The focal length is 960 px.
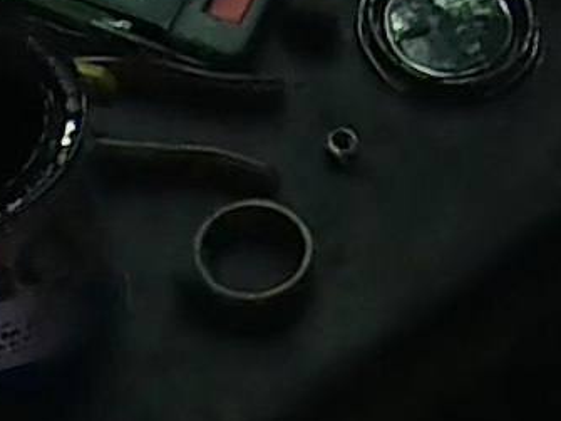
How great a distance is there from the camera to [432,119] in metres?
0.396

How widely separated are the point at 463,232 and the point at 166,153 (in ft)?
0.391

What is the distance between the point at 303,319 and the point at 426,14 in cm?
15.6

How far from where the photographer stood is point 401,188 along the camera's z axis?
0.380 metres

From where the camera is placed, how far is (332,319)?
1.132 ft

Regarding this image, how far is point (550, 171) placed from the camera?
386 millimetres

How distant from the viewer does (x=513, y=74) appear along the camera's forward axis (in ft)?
1.348

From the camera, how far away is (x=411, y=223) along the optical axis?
370 millimetres

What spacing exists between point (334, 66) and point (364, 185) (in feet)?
0.204

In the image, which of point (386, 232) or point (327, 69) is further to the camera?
point (327, 69)

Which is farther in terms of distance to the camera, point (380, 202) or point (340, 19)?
point (340, 19)

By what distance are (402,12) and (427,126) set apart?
0.190 feet

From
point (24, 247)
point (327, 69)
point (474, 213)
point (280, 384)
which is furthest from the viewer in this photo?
point (327, 69)

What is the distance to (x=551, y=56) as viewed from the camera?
0.419 meters

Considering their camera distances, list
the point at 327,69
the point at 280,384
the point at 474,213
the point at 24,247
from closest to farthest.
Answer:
the point at 24,247 < the point at 280,384 < the point at 474,213 < the point at 327,69

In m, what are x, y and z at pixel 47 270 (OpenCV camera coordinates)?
(-0.067, 0.017, 0.270)

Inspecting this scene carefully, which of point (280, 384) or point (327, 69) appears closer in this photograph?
point (280, 384)

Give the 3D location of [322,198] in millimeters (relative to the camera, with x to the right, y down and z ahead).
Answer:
(16, -5, 377)

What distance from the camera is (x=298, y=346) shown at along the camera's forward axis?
33.9 centimetres

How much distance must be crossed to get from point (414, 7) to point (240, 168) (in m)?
0.113

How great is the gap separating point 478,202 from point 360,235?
0.049 meters

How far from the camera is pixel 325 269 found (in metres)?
0.353

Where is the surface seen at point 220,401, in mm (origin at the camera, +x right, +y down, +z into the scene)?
(-21, 65, 325)
